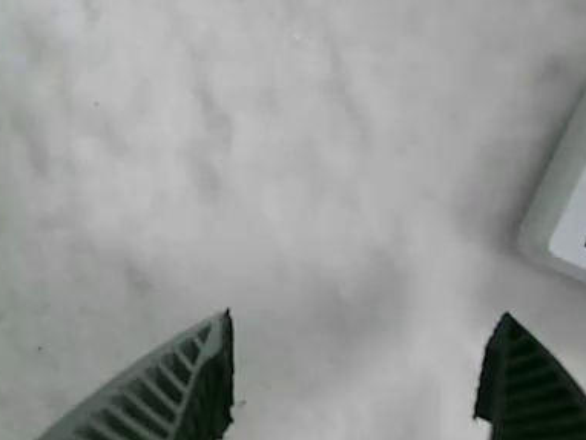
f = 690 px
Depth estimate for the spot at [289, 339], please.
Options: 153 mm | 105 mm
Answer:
153 mm
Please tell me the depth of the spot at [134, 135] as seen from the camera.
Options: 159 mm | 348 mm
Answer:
159 mm
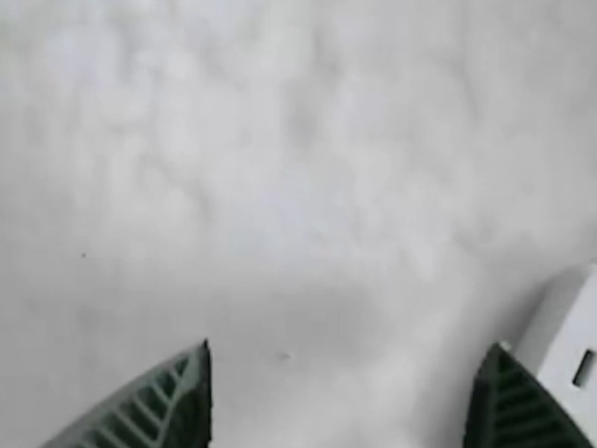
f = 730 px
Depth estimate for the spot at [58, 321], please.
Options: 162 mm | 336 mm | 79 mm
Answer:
162 mm
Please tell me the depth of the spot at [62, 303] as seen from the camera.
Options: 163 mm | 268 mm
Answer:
163 mm
